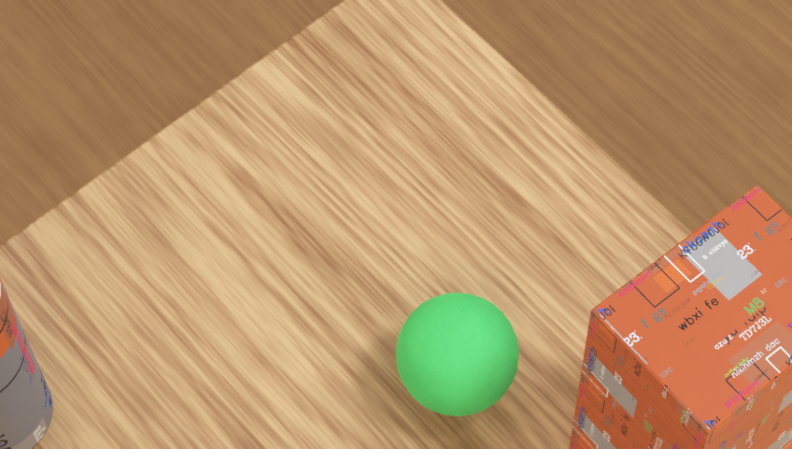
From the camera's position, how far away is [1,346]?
810 millimetres

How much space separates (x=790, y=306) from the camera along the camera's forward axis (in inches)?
29.05

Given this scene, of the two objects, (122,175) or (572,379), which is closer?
(572,379)

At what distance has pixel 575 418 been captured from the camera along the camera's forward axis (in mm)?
831

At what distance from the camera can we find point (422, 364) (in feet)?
2.831

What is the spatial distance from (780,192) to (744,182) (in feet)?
0.105

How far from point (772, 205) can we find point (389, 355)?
23.0 cm

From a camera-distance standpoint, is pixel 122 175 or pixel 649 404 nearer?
pixel 649 404

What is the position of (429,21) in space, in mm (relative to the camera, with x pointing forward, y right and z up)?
(1009, 17, 107)

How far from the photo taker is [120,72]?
176.7 cm

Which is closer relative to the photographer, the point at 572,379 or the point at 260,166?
the point at 572,379

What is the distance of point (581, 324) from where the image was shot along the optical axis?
3.029 ft

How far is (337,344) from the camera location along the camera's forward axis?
3.020 ft

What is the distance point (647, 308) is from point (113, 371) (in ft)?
0.964

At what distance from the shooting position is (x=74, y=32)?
1.790 meters

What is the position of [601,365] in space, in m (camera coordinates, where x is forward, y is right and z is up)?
(0.766, 0.082, -0.056)

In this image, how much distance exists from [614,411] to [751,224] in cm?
9.6
